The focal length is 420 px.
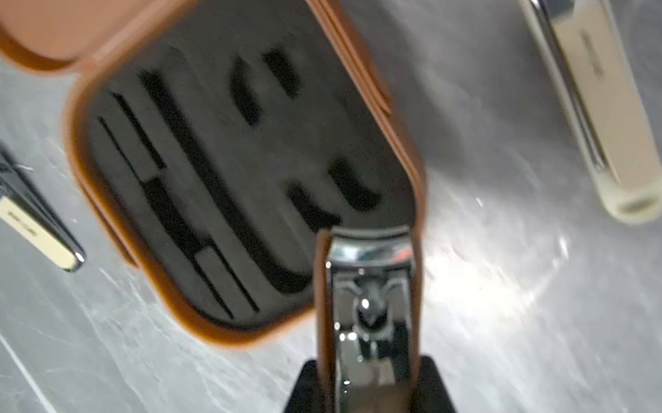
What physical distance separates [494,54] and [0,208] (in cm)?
19.8

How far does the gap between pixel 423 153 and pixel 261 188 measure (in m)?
0.055

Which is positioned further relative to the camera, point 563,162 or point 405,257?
point 563,162

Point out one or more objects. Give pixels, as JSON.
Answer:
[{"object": "brown-and-silver clipper", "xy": [371, 329]}]

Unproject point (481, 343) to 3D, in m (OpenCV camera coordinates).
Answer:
(0.056, 0.045, 0.161)

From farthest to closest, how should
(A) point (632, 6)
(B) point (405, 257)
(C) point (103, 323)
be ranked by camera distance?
(C) point (103, 323)
(A) point (632, 6)
(B) point (405, 257)

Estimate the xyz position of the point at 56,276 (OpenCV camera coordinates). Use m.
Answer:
(-0.121, 0.027, 0.195)

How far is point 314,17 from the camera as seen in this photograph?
11.9 centimetres

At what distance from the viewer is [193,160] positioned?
143 mm

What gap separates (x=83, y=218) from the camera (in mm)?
181

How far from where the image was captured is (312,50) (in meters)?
0.123

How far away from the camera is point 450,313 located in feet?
0.525

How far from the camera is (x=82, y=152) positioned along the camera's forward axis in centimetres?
15.1

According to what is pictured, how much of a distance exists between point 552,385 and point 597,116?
0.095 m

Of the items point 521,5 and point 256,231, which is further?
point 256,231

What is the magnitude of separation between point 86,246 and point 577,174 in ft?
0.626

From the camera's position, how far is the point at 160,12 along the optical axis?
0.124m

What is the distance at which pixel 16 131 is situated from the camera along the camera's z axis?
17.3 cm
